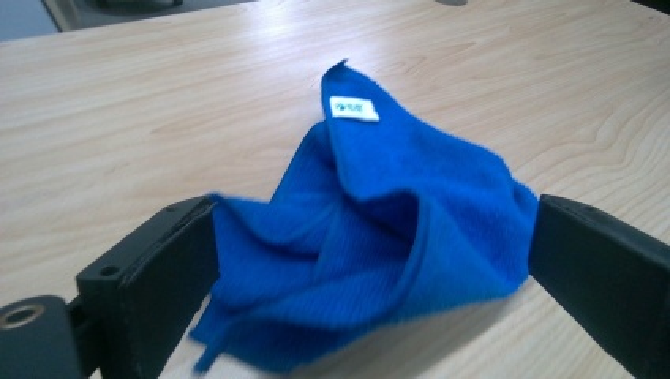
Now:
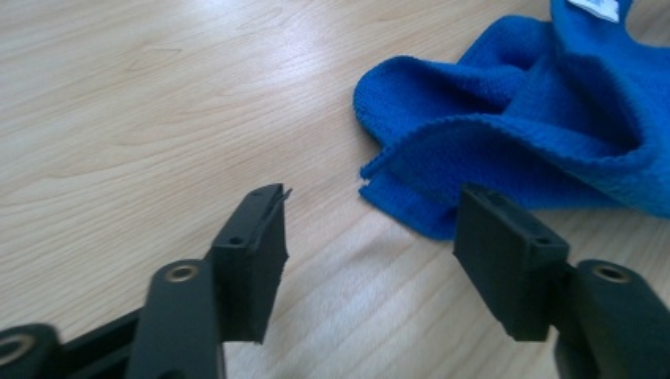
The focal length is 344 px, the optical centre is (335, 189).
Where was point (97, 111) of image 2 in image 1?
[294, 113]
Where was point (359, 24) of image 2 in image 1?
[459, 79]
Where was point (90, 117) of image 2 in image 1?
[291, 116]
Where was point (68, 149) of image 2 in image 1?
[282, 133]
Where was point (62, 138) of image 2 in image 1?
[276, 126]
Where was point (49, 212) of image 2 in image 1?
[280, 167]
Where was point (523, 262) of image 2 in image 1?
on the gripper
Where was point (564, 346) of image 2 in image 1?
on the gripper
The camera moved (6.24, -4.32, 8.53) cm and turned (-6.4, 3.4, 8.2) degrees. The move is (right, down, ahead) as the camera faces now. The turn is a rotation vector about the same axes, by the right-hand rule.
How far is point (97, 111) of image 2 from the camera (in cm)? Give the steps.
Match in image 1: (294, 113)
Lens distortion: small
With the camera's turn undone = (294, 113) rotated by (6.4, -3.4, -8.2) degrees = (258, 79)
Disparity in x = 258 − 97 = 161 px
Pixels from centre = 258 − 335 = -77 px
Depth = (focal length × move right − pixels from centre × move ahead) / disparity = (344 × 6.24 − (-77) × 8.53) / 161 = (2146.56 − (-656.81)) / 161 = 2803.37 / 161 = 17.4 cm
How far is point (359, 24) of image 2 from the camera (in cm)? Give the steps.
Match in image 1: (459, 79)
Lens distortion: small
With the camera's turn undone = (459, 79) rotated by (6.4, -3.4, -8.2) degrees = (421, 22)
Disparity in x = 421 − 359 = 62 px
Pixels from centre = 421 − 335 = 86 px
Depth = (focal length × move right − pixels from centre × move ahead) / disparity = (344 × 6.24 − 86 × 8.53) / 62 = (2146.56 − 733.58) / 62 = 1412.98 / 62 = 22.8 cm
